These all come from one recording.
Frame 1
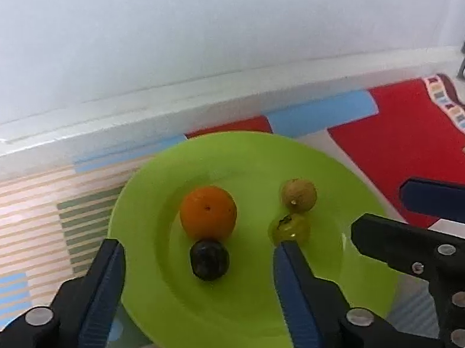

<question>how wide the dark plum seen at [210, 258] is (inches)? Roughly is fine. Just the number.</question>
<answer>1</answer>
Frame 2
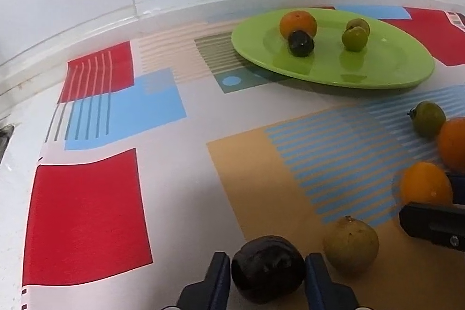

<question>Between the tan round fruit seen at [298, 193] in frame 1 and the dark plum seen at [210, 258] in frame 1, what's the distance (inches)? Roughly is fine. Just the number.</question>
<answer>4</answer>
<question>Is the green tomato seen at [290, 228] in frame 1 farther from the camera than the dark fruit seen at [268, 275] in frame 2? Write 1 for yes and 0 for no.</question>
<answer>1</answer>
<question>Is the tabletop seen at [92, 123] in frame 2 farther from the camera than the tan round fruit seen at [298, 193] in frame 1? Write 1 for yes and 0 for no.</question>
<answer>0</answer>
